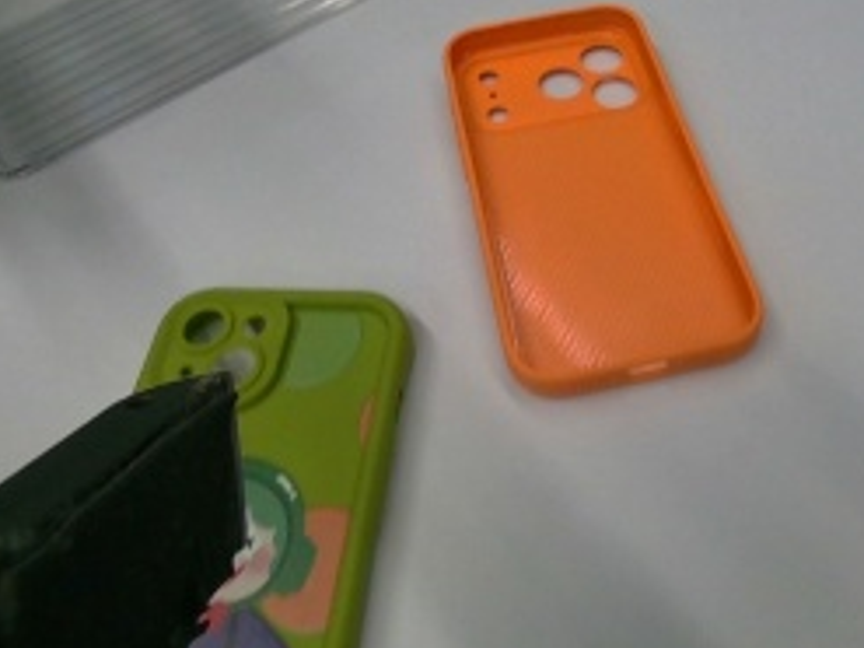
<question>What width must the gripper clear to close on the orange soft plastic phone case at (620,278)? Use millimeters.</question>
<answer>74</answer>
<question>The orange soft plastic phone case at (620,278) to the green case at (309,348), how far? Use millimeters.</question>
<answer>95</answer>
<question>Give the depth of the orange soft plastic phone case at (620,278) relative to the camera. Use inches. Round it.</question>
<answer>9</answer>
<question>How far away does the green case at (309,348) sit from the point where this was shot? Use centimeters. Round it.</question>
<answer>22</answer>
